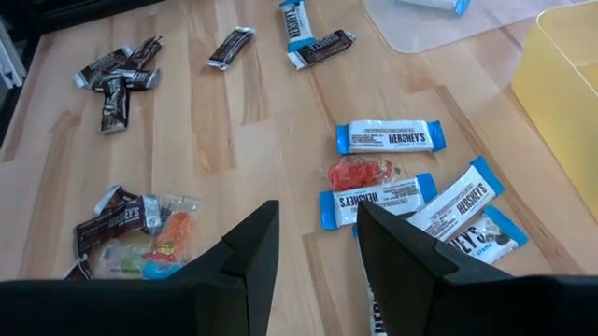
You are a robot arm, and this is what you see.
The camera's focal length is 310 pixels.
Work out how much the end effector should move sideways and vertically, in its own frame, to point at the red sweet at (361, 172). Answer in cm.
4.0cm to the right, 3.5cm down
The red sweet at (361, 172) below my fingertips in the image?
no
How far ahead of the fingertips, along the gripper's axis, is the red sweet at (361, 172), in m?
0.134m
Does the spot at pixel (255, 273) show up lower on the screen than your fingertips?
yes
